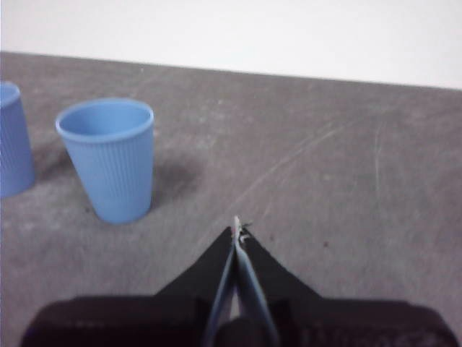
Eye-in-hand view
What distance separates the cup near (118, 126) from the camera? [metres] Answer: 0.33 metres
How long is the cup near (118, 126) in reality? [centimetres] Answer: 12 centimetres
